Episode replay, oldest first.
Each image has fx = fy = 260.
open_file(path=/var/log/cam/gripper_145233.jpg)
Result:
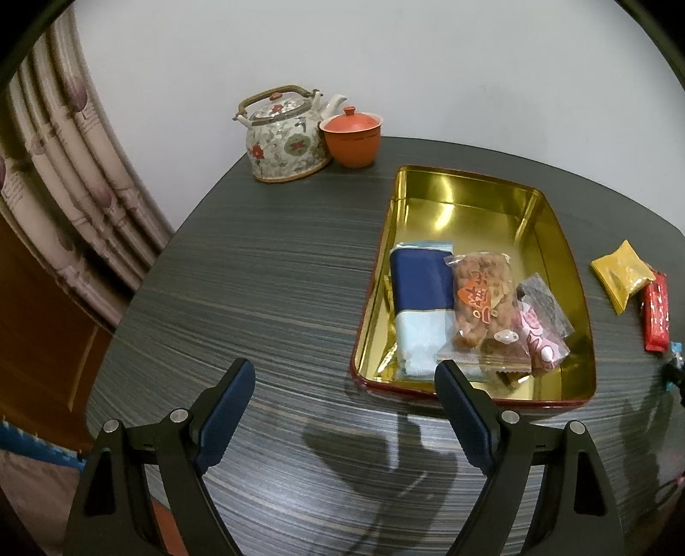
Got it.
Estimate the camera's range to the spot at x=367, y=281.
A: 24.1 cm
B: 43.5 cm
A
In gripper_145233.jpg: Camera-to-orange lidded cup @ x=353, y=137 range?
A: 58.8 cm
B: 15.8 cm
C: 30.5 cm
C
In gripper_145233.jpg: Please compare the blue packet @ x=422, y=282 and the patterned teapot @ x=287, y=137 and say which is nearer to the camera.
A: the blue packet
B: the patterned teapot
A
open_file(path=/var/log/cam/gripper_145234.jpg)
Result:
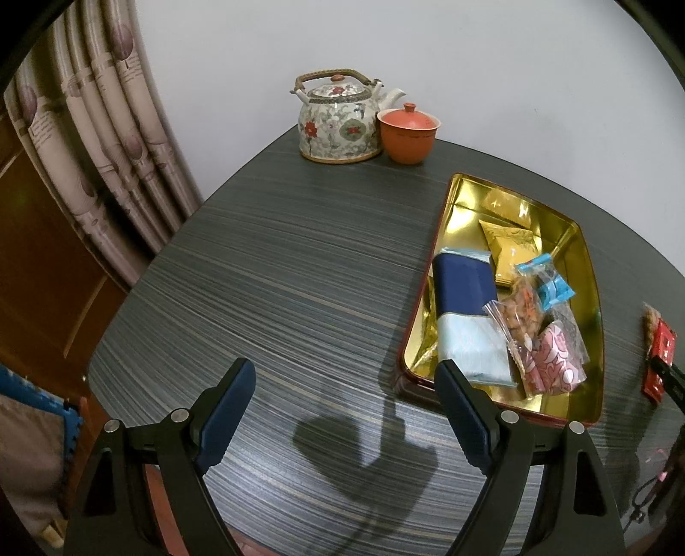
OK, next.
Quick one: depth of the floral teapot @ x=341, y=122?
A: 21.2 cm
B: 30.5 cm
B
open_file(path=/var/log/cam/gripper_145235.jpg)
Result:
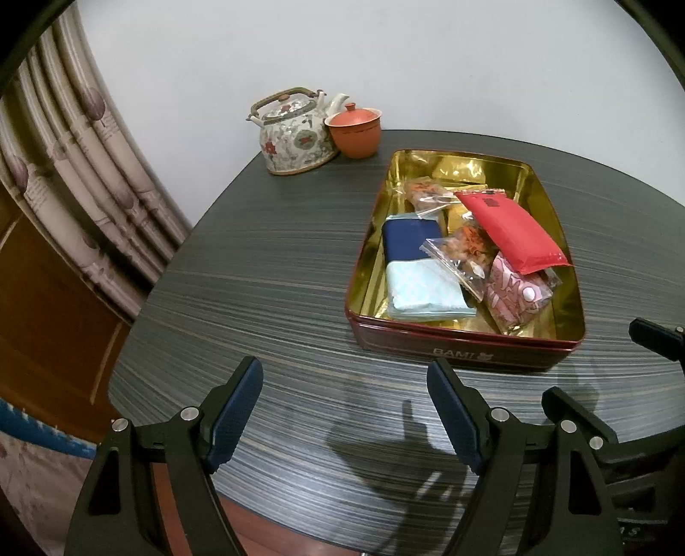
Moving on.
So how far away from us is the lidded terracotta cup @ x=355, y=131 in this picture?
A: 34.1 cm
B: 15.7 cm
A
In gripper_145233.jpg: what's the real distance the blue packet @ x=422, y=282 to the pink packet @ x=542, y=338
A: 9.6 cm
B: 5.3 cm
A
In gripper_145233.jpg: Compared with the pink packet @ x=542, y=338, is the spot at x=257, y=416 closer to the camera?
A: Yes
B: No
B
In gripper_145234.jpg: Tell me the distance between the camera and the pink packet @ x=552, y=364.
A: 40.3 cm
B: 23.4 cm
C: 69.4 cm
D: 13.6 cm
D
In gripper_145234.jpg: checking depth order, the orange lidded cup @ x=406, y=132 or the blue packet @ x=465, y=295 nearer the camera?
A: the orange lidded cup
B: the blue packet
B
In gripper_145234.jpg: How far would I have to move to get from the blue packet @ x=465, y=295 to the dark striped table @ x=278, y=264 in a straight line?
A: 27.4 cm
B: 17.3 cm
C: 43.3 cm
B
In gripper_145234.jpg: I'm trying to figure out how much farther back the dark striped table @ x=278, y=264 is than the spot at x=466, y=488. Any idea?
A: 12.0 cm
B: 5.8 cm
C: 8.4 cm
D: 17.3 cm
A
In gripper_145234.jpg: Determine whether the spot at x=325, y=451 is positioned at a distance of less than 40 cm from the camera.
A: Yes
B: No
A
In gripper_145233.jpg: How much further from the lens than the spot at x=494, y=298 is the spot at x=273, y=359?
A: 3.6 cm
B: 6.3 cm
B
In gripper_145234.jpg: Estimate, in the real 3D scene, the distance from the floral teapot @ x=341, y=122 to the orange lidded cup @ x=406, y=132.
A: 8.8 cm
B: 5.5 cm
A
